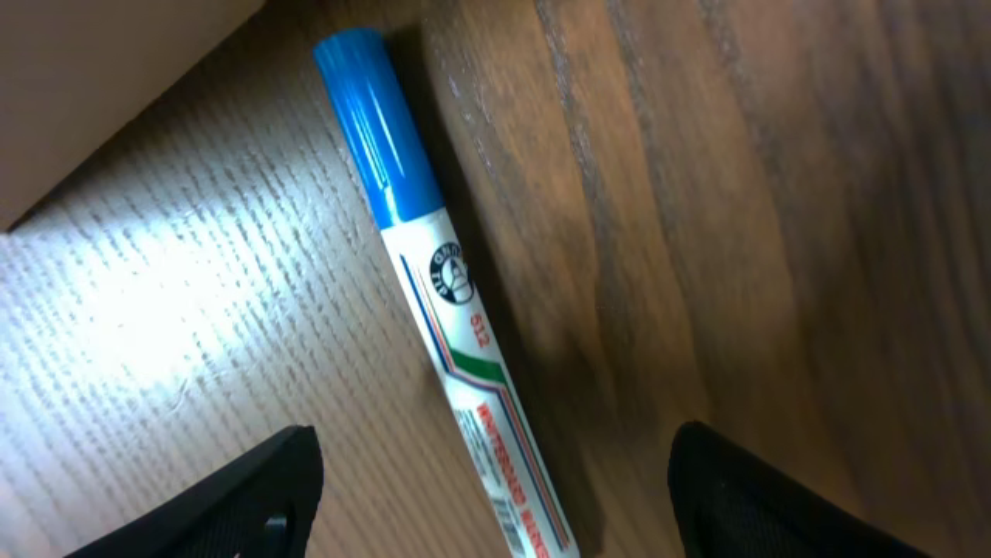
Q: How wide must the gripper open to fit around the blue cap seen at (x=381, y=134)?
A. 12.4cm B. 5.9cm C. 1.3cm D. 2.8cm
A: C
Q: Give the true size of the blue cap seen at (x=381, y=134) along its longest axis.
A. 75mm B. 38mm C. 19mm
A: B
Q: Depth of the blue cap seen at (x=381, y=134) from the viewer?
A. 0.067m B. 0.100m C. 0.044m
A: B
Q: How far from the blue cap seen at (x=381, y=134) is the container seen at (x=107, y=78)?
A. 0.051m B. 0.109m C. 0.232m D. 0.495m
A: A
